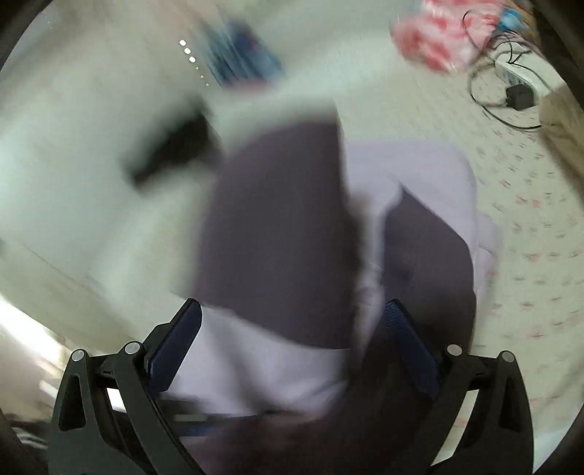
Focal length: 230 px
The scene depth at the spot at [188, 204] is 75 centimeters.
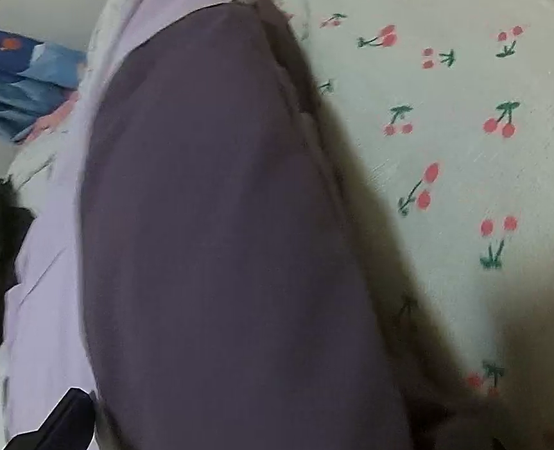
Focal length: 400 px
The scene depth at the spot at [470, 15] is 9 centimeters.
